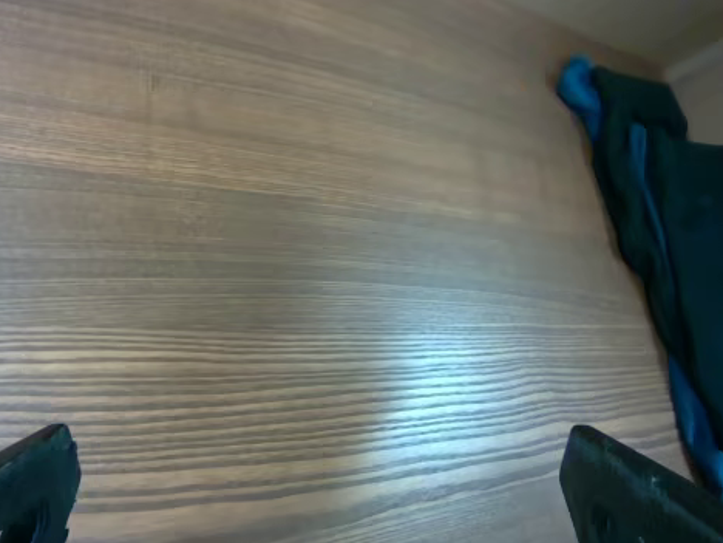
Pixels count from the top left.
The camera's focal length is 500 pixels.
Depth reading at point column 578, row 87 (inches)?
29.3 inches.
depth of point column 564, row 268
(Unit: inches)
Looks like 24.3 inches.
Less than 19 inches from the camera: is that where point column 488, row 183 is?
no
